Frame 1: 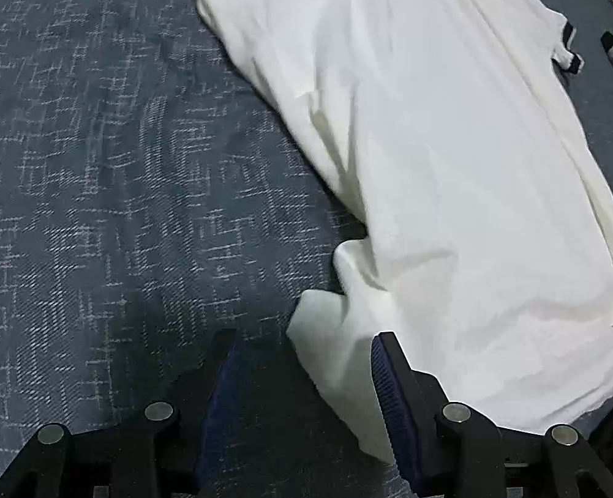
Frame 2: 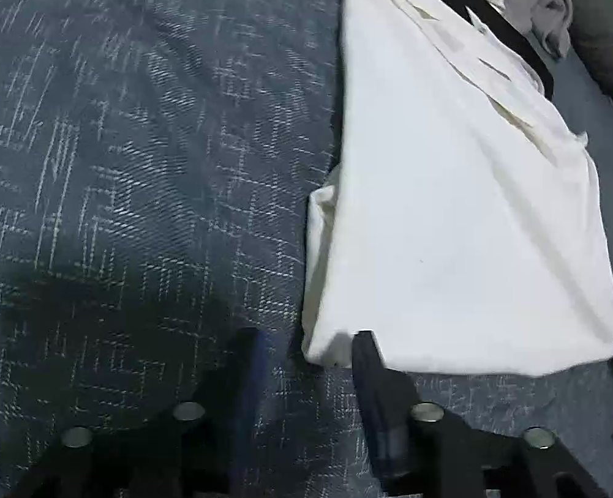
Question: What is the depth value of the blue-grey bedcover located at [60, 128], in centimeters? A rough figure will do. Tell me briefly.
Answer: Roughly 9 centimetres.

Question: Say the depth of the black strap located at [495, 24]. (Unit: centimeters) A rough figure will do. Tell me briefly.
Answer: Roughly 32 centimetres.

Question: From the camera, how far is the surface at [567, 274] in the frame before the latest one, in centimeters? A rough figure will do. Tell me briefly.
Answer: Its depth is about 24 centimetres.

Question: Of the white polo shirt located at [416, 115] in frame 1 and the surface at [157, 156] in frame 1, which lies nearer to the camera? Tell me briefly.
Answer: It's the surface at [157, 156] in frame 1.

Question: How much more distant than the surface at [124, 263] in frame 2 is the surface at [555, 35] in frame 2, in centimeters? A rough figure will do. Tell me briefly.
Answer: Around 42 centimetres deeper.

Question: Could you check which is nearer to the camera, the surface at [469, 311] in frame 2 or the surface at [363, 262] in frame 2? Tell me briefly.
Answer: The surface at [363, 262] in frame 2 is nearer the lens.

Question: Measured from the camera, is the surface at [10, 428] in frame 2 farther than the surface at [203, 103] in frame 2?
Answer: No

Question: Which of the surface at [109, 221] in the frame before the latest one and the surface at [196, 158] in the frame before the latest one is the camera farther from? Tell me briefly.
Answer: The surface at [196, 158] in the frame before the latest one, by depth.

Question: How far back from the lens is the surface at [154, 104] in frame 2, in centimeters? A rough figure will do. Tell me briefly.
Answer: The surface at [154, 104] in frame 2 sits about 11 centimetres away.

